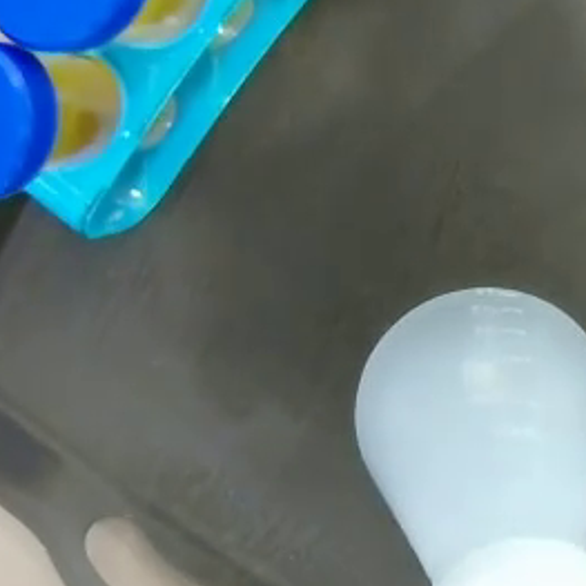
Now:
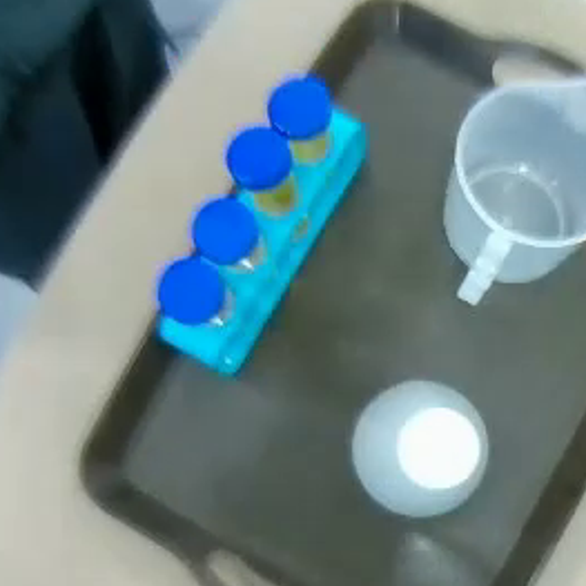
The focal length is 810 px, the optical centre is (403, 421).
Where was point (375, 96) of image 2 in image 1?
out of view
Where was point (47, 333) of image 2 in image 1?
out of view
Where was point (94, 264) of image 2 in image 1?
out of view
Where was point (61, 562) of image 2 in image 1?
out of view
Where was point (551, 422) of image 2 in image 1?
out of view
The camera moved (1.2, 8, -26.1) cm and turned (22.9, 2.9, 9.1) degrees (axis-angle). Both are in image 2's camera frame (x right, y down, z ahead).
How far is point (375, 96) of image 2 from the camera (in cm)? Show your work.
Match in image 1: out of view, so can't triangulate
Depth ≈ 52.2 cm
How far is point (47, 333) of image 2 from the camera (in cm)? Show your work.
Match in image 1: out of view, so can't triangulate
Depth ≈ 51.0 cm
